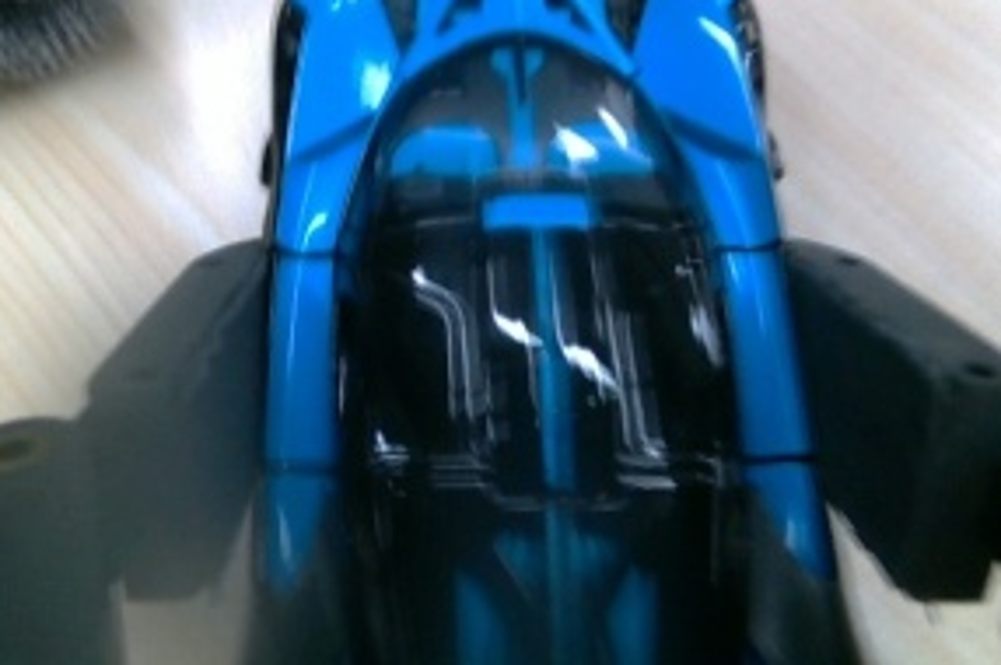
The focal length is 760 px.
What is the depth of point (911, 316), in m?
0.071
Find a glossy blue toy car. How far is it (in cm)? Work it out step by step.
Location: (540, 446)
Opposite edges: (271, 287), (782, 287)
Apparent size = 782 − 271 = 511 px
Real size ≈ 5.4 cm
Depth = focal length × real size ÷ apparent size = 760 × 5.4 ÷ 511 = 8.0 cm
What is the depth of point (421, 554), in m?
0.076
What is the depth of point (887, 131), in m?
0.127
